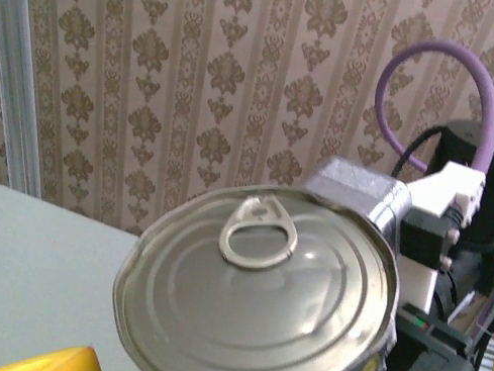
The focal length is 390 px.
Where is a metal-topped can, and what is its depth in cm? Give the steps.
Location: (256, 296)
Edges: (116, 323), (393, 323)
Span in the image = 393 - 116 = 277 px
Real span ≈ 6.4 cm
Depth = focal length × real span / span in the image = 390 × 6.4 / 277 = 9.0 cm
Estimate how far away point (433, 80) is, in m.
0.627
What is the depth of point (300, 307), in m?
0.092
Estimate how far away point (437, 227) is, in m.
0.147
